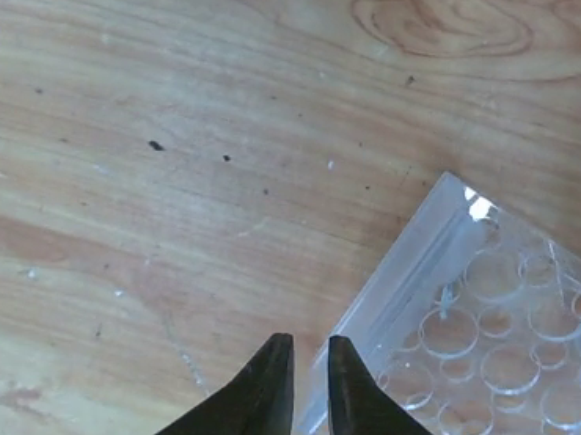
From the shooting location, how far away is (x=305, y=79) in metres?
0.168

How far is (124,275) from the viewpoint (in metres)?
0.197

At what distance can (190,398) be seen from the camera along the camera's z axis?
0.683 feet

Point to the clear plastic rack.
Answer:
(514, 369)

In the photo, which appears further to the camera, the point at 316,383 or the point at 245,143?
the point at 316,383

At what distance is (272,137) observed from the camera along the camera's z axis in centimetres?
17.5

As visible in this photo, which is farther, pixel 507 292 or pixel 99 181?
pixel 99 181

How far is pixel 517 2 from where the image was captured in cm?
15.2

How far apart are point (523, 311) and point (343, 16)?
9.1cm

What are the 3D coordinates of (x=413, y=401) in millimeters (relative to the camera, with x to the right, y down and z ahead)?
(36, 54, 173)

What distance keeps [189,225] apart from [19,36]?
0.069 m

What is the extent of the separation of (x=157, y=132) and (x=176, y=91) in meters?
0.013

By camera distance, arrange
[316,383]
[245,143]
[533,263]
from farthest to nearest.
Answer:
[316,383], [245,143], [533,263]

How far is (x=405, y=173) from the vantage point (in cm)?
17.0

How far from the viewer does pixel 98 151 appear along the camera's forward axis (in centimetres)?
18.6

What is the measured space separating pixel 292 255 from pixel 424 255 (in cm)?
4.3

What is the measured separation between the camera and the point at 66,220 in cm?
19.5

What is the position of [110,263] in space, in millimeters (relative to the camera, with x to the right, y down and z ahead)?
(-57, 15, 197)
